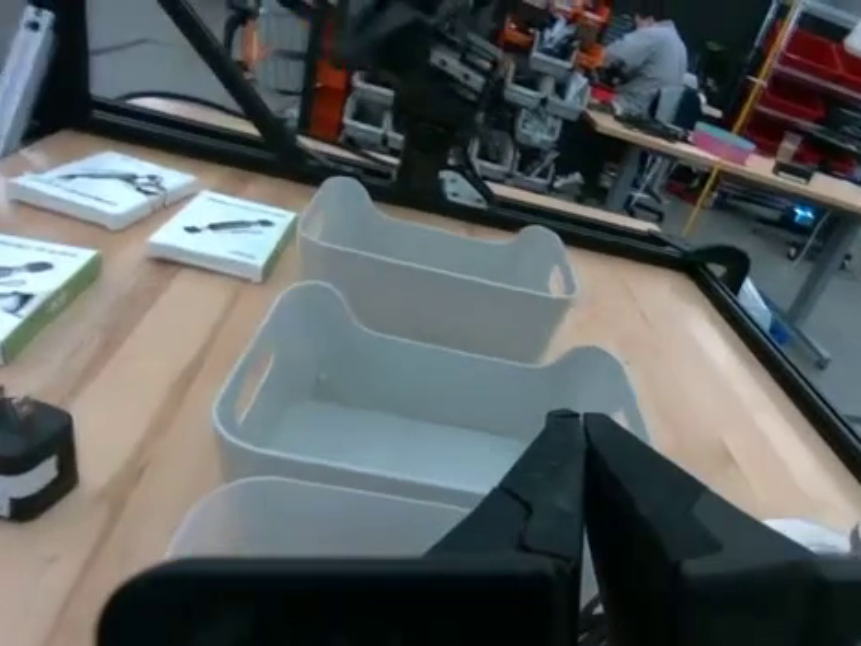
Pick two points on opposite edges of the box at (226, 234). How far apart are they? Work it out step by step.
True size ≈ 9.0 cm
Edges: (169, 221), (281, 248)
Size in the image = √((281 − 169)² + (248 − 221)²) = 115 px
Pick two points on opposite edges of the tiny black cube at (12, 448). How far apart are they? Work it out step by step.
True size ≈ 4.9 cm
Edges: (12, 400), (12, 519)
Size in the image = 519 − 400 = 119 px
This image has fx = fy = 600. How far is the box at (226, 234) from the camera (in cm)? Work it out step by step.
Depth = focal length × true size ÷ size in the image = 600 × 9.0 ÷ 115 = 47.0 cm
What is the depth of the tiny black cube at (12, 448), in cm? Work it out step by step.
Depth = focal length × true size ÷ size in the image = 600 × 4.9 ÷ 119 = 24.7 cm
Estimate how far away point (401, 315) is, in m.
0.390
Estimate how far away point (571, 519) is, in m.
0.067
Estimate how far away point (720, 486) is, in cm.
41.3
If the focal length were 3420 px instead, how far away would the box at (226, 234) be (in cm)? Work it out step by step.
Depth = focal length × true size ÷ size in the image = 3420 × 9.0 ÷ 115 = 267.7 cm
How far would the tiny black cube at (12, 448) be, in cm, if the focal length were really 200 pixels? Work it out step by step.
Depth = focal length × true size ÷ size in the image = 200 × 4.9 ÷ 119 = 8.2 cm
